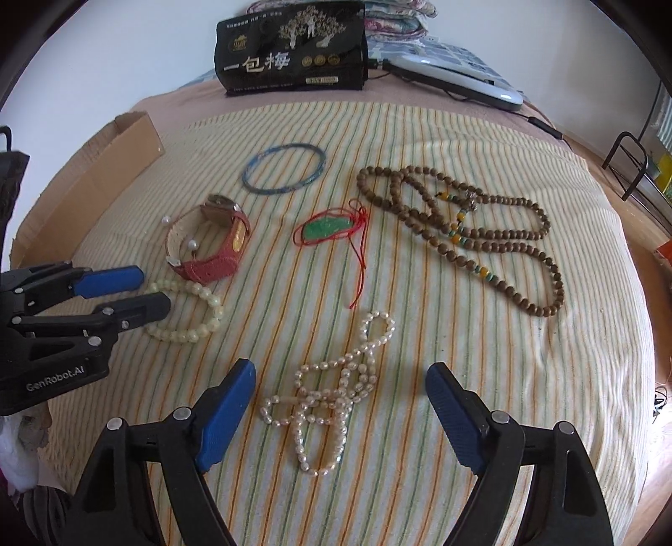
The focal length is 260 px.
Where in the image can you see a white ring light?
(457, 77)

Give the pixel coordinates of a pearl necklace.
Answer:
(331, 395)

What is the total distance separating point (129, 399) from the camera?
0.368 ft

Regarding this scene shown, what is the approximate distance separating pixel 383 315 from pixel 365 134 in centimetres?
17.7

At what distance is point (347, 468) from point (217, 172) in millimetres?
239

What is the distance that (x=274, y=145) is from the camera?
209mm

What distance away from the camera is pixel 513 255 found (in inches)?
5.69

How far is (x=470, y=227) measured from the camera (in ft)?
0.508

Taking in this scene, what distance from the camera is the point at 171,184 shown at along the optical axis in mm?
197

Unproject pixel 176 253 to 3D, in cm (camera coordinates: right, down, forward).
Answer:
(-11.2, -2.7, 15.2)

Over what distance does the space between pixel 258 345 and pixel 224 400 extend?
1.91 inches

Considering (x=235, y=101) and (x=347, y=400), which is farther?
(x=235, y=101)

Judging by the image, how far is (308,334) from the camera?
129mm

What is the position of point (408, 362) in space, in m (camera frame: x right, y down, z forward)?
(0.034, 0.035, 0.121)

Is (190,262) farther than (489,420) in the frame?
Yes

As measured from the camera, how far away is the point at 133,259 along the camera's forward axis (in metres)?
0.159

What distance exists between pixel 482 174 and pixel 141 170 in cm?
36.7

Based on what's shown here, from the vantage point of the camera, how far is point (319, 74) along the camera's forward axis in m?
0.265

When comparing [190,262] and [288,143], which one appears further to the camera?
[288,143]
